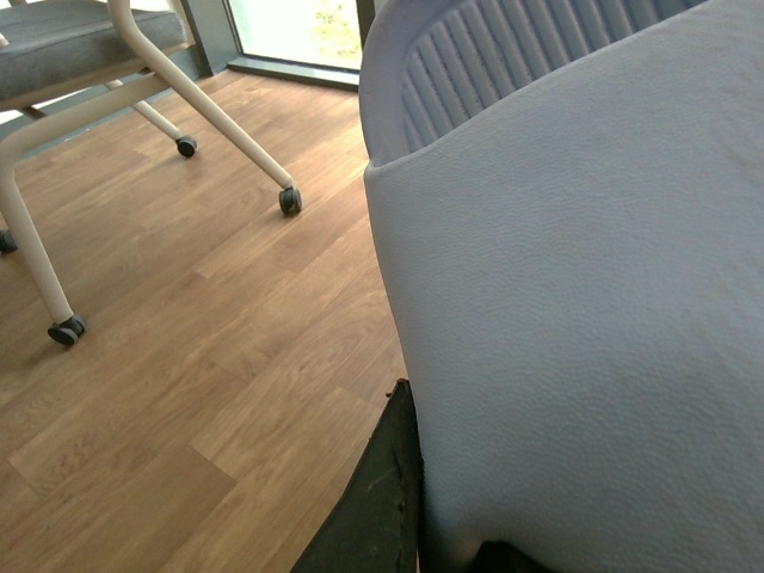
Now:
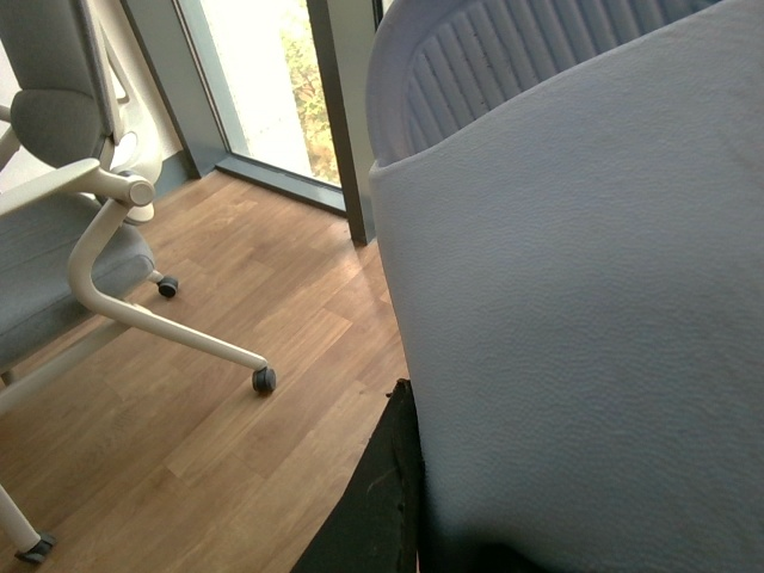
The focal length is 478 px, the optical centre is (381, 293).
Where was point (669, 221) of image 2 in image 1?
moved
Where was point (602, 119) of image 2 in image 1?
moved
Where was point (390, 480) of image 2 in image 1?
on the gripper
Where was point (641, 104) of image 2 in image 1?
moved
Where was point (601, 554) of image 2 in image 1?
on the gripper
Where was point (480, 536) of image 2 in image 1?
on the gripper
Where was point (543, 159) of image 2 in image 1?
moved
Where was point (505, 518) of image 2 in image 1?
on the gripper
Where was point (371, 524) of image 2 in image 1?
on the gripper
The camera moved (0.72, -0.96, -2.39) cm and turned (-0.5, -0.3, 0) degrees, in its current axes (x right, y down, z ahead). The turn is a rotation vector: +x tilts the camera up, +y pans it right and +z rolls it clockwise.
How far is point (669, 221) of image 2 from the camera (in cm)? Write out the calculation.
Same point in image 1: it moved, so can't triangulate
Estimated depth ~ 6.0 cm
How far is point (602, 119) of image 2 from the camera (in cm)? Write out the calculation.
Same point in image 1: it moved, so can't triangulate
Estimated depth ~ 6.6 cm
